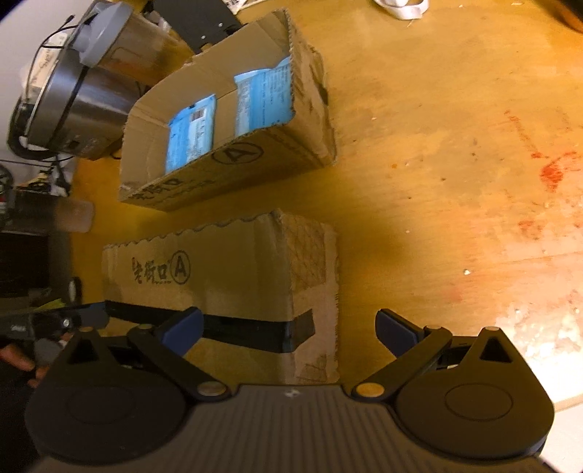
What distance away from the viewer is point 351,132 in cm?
20.9

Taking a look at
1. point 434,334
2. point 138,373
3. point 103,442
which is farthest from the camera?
point 434,334

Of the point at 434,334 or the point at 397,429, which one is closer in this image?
the point at 397,429

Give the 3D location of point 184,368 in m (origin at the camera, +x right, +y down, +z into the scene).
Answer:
(-0.030, 0.032, 0.064)

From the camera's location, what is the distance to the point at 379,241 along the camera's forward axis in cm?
19.9

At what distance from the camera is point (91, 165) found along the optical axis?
34.8 centimetres

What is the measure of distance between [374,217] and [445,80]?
5.88 inches

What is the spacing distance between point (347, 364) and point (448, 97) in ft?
0.800

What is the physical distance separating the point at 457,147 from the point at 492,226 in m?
0.069

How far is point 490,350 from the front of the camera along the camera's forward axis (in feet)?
0.229

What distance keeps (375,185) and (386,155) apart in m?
0.027

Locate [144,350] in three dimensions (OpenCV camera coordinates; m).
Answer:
(-0.045, 0.030, 0.068)

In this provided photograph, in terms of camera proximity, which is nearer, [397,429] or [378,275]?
[397,429]

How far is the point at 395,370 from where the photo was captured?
0.064 metres

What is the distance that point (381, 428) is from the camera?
4.3 centimetres

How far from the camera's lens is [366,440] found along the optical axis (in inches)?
1.59

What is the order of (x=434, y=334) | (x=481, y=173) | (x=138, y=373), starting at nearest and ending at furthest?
(x=138, y=373) < (x=434, y=334) < (x=481, y=173)

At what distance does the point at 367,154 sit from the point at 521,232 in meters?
0.143

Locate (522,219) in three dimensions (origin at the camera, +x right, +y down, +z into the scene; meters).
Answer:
(0.180, -0.024, 0.157)

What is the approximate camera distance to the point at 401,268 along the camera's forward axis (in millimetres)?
192

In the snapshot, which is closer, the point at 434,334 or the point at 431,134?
the point at 434,334

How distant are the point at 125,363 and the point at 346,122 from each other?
0.742 feet

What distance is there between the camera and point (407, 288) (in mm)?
189
